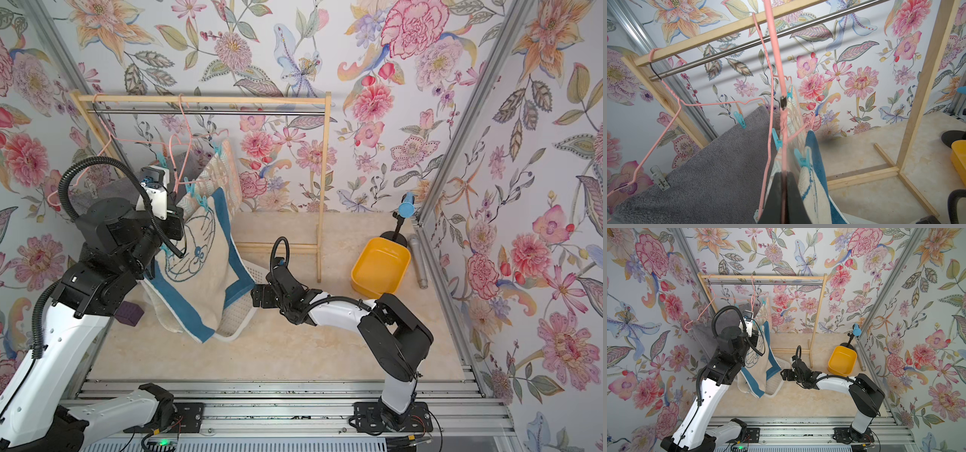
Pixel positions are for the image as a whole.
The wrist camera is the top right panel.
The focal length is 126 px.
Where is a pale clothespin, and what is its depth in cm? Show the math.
Location: (659, 178)
Edges: (651, 167), (665, 189)
Size in the image = √((665 − 651)² + (189 − 167)²) = 26 px
Actual size ≈ 5.7 cm
Distance = focal length × actual size / size in the image = 126 × 5.7 / 26 = 27.6 cm
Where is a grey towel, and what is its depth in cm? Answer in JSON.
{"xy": [704, 174], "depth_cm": 34.0}
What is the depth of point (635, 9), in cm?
37.7
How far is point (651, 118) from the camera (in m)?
0.38
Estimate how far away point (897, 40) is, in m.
0.48
